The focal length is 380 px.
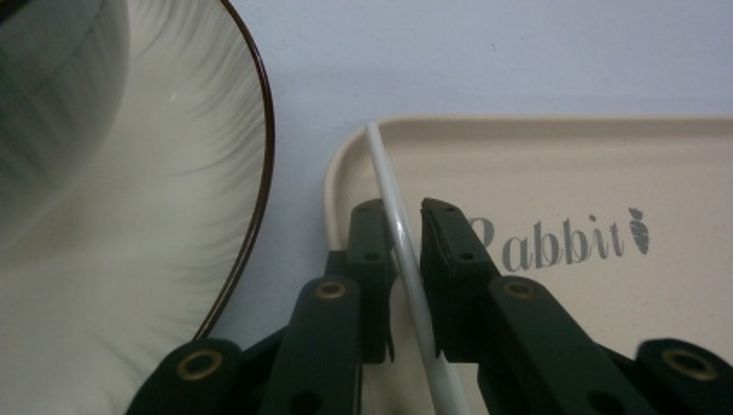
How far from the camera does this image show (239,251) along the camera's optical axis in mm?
81

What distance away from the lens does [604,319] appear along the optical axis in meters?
0.127

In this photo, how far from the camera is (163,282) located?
9.1 cm

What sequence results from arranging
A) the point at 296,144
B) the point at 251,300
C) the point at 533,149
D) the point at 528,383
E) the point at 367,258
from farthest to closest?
the point at 533,149
the point at 296,144
the point at 251,300
the point at 367,258
the point at 528,383

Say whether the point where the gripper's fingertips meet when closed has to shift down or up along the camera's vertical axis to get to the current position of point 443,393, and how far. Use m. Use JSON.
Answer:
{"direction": "down", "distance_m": 0.033}

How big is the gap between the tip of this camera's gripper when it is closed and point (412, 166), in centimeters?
3.1

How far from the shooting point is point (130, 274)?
3.66 inches

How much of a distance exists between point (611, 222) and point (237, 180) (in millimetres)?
140

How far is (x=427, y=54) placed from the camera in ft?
0.558

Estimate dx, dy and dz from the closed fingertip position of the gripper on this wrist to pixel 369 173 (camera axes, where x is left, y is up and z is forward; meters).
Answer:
(0.009, 0.019, 0.014)

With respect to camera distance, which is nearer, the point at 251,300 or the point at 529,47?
the point at 251,300

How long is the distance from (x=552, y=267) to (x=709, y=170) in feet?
0.376

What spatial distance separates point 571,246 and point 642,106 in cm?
11.1

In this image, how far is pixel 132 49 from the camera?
118mm

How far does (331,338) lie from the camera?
0.057m

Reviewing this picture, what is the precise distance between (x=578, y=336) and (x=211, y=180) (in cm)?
9.1

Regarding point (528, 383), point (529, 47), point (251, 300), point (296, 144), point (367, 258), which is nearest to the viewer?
point (528, 383)

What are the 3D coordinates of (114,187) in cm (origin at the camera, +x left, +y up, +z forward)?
(6.9, 0.5, 10.2)

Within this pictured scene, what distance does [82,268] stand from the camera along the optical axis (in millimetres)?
92

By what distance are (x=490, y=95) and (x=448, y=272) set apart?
0.121 metres

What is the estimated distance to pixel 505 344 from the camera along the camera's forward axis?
6.0cm

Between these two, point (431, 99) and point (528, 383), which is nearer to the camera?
point (528, 383)

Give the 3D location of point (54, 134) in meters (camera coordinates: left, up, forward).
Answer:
(0.047, 0.011, 0.056)

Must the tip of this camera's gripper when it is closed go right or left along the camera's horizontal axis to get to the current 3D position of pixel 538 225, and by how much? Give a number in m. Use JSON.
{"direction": "right", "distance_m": 0.053}

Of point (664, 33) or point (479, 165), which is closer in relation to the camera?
point (479, 165)

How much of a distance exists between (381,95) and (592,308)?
10.9 centimetres

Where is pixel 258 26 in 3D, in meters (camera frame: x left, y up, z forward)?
(0.044, 0.074, 0.152)
